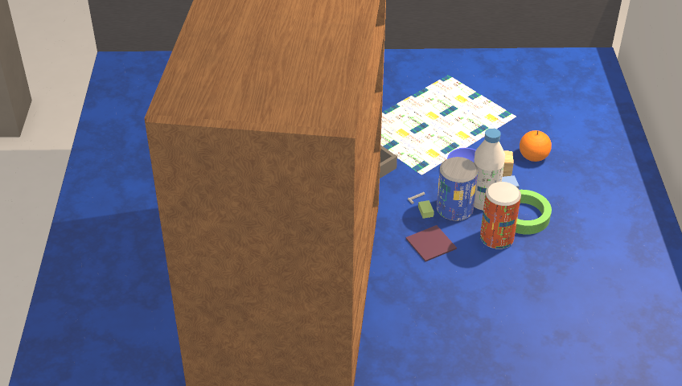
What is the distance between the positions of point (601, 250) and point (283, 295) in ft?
2.440

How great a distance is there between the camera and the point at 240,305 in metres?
1.601

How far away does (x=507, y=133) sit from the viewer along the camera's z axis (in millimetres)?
2289

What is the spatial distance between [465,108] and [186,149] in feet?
3.542

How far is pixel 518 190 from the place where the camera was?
6.460ft

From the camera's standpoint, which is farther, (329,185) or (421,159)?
(421,159)

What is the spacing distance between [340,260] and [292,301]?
0.395ft

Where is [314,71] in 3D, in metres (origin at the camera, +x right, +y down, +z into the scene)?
(-0.037, -0.168, 1.462)

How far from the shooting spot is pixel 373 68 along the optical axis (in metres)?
1.711

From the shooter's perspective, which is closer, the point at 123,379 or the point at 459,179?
the point at 123,379

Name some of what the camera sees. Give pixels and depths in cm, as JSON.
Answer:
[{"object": "block", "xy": [425, 209], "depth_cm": 208.8}]

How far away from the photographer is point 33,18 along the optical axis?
3.761 metres

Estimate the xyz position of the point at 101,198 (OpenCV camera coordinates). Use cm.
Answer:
(-48.5, 1.1, 213.1)

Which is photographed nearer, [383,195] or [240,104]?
[240,104]

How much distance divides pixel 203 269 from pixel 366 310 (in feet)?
1.456

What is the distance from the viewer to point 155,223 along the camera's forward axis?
207.6cm

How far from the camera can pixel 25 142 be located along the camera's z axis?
10.637 ft

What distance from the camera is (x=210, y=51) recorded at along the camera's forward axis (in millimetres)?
1497
